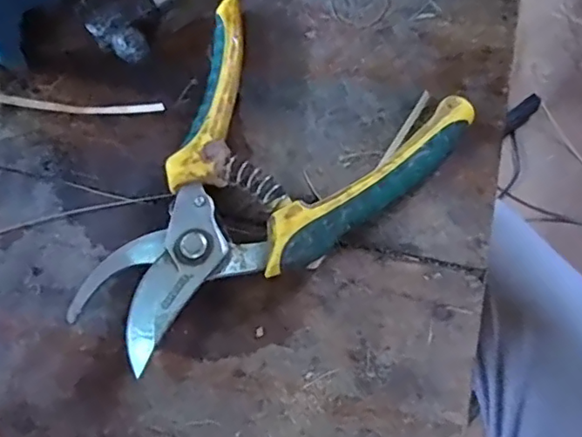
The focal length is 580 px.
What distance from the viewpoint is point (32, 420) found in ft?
0.807

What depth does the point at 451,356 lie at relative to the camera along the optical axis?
24.3 centimetres

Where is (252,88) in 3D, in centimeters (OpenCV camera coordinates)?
(-2.0, -6.6, 29.6)

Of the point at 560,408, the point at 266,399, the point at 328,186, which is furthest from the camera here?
the point at 560,408

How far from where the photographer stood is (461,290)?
25.3cm

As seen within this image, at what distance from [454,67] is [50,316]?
227 millimetres

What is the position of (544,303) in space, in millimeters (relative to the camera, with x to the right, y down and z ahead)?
(204, 68, 465)

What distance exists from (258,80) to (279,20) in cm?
3.9

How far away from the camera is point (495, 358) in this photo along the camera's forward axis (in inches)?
18.88

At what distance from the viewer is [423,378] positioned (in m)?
0.242

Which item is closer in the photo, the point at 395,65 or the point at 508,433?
the point at 395,65

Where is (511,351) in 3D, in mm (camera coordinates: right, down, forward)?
(181, 109, 475)

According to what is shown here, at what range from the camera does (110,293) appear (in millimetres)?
263

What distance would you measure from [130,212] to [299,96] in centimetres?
10.1

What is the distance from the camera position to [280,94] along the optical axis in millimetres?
294

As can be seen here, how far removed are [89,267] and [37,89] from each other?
0.338 feet

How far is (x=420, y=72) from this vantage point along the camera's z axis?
0.292 m

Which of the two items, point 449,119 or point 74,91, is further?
point 74,91

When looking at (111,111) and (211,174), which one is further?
(111,111)

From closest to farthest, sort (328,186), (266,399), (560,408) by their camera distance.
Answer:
1. (266,399)
2. (328,186)
3. (560,408)

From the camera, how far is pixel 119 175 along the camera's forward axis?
285 mm

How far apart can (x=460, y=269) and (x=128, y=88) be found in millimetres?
188

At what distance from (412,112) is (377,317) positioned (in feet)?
0.333
